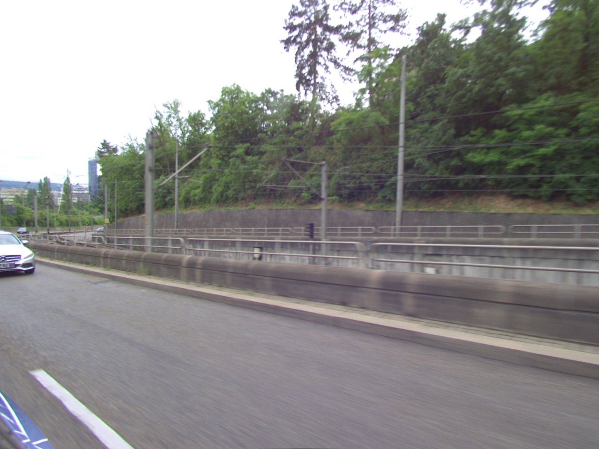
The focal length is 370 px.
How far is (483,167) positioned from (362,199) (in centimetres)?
851

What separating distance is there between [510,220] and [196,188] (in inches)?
1525

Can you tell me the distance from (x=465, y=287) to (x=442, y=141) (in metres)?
12.2

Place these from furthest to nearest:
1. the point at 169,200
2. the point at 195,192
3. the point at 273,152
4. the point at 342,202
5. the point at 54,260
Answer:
the point at 169,200 > the point at 195,192 > the point at 273,152 > the point at 342,202 > the point at 54,260

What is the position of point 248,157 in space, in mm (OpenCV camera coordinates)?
(-6049, -7796, 44654)

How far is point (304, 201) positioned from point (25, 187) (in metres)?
25.9

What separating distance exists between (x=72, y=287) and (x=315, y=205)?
23096 millimetres

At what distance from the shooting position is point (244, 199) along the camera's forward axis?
39.1 meters

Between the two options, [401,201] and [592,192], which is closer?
[592,192]

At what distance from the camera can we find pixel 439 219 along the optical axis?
2218cm

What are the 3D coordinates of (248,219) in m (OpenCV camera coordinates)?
(-4.83, -0.44, 35.10)

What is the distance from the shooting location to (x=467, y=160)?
2282 cm

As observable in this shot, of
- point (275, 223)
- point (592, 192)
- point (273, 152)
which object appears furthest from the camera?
point (273, 152)

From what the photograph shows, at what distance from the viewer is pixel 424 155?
2416cm

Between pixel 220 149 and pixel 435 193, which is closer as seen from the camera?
pixel 435 193

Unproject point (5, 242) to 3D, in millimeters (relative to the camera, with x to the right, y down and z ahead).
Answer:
(-11467, 690, 14781)

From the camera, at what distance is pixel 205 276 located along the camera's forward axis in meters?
8.47

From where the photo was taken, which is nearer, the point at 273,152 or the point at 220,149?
the point at 273,152

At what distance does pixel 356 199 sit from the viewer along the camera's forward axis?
94.3 ft

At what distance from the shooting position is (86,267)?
42.5 feet

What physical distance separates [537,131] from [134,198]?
56971 mm

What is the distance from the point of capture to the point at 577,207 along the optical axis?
19017mm

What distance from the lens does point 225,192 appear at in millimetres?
41616
